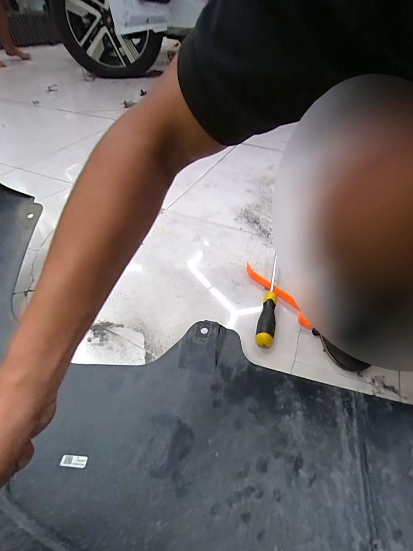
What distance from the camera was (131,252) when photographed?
282 millimetres

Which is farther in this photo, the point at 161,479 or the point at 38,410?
the point at 161,479

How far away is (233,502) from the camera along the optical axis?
33.3 cm

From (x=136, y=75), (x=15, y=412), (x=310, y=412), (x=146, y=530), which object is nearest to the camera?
(x=15, y=412)

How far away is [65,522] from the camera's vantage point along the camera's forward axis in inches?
11.75

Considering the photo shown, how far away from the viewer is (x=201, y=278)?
0.61 metres

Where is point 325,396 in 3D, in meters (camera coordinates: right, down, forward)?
(0.174, 0.178, 0.412)

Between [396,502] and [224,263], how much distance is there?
18.60 inches

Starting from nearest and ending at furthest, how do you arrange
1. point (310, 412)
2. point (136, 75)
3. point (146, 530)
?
point (146, 530) → point (310, 412) → point (136, 75)

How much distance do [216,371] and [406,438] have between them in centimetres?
27.0

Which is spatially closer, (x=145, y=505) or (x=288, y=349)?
(x=145, y=505)

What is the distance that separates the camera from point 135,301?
57.0 centimetres

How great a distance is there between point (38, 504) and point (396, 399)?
0.50 metres

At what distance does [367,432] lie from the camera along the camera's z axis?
38.4cm

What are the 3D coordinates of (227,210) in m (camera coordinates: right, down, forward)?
(0.060, -0.188, 0.812)

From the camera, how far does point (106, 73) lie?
2.09 metres

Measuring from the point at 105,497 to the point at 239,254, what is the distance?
507 mm

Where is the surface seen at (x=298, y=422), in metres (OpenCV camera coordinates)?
(0.128, 0.205, 0.392)

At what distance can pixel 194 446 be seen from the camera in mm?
375

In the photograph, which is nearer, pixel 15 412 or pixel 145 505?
pixel 15 412

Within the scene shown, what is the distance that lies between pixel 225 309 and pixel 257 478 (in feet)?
0.89

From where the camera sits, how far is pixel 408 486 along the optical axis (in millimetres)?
350

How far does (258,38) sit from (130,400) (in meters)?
0.45
